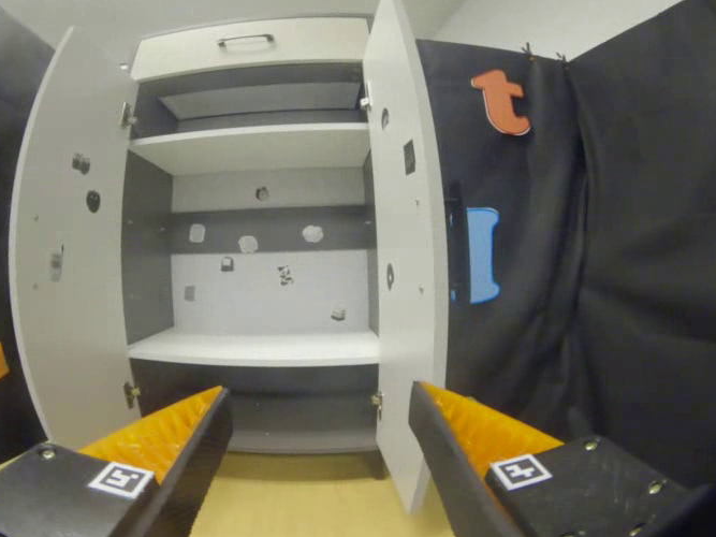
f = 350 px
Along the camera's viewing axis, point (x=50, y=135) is 0.282 m out.
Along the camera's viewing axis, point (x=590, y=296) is 0.955 m out.
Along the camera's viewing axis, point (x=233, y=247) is 0.843 m out.
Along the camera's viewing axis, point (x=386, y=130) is 0.457 m out.
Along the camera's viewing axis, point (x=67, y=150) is 0.327 m out.
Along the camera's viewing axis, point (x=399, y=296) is 0.451 m out.
